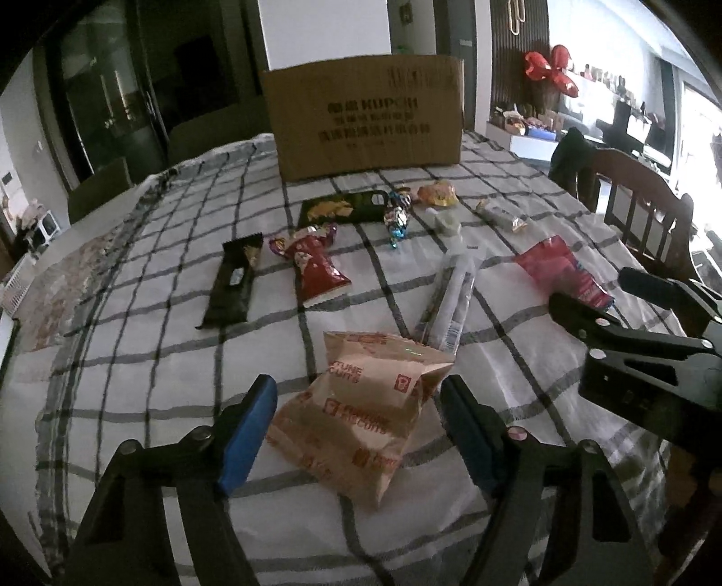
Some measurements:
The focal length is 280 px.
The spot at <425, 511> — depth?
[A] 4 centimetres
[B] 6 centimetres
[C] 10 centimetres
[C]
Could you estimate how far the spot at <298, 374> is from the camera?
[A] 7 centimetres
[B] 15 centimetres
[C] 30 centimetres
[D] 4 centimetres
[B]
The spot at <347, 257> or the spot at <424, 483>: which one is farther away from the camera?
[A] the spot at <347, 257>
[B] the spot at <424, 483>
[A]
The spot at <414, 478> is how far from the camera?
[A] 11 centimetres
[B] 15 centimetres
[A]
